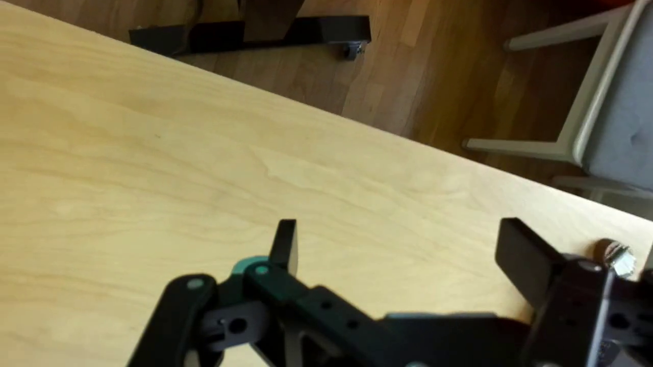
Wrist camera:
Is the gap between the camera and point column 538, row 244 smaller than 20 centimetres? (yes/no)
Yes.
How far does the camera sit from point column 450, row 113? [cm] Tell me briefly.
Close to 123 centimetres.
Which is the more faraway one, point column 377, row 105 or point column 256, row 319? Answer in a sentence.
The farther one is point column 377, row 105.
